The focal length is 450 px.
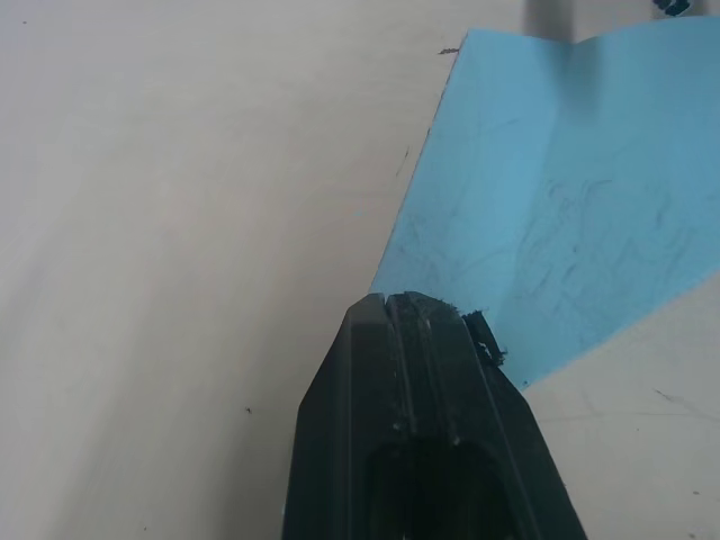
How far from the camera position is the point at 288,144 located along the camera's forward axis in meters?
0.13

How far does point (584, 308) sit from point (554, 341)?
0.034 feet

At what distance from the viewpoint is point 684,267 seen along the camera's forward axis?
9.7cm

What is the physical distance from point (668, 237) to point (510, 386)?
6.4 cm

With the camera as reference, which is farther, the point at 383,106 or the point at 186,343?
the point at 383,106

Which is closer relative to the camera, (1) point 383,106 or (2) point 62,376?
(2) point 62,376

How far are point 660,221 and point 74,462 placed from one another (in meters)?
0.14

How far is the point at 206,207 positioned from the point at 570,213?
96mm

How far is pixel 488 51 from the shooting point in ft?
0.46

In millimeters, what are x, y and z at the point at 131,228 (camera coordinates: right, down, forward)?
(-63, -11, 121)

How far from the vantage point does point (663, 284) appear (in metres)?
0.10

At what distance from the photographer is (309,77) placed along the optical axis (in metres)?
0.14

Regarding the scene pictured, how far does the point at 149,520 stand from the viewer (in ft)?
0.28

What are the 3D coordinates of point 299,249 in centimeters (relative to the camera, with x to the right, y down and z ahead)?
(-1.6, -0.5, 11.4)

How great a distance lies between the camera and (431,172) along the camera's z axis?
118mm

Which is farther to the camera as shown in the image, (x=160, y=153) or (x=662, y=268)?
(x=160, y=153)

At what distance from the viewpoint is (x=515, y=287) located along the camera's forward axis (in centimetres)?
10.0

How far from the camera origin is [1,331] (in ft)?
0.35

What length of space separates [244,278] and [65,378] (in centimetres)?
4.6

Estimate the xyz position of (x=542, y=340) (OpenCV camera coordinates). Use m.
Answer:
(0.039, 0.015, 0.094)

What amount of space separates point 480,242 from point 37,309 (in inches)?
4.40
